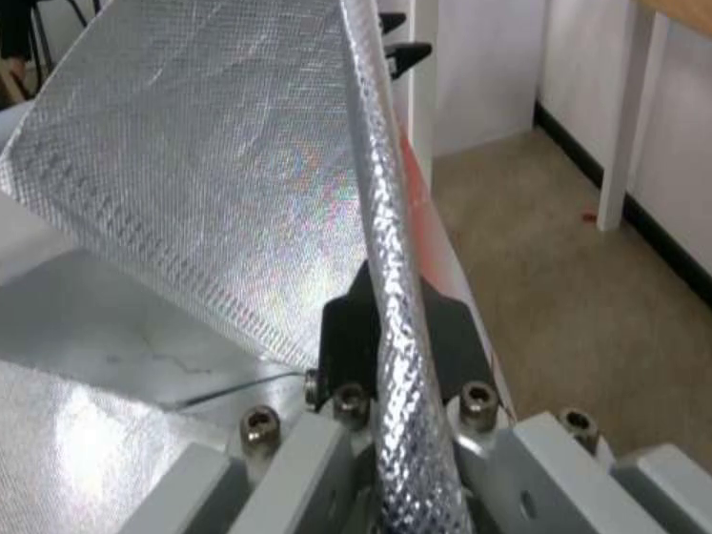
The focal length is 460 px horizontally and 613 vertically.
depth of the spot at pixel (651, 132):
111.1 cm.
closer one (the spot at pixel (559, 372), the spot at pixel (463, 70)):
The spot at pixel (559, 372).
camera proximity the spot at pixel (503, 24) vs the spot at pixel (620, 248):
The spot at pixel (620, 248).
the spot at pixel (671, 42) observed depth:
100.3 cm.
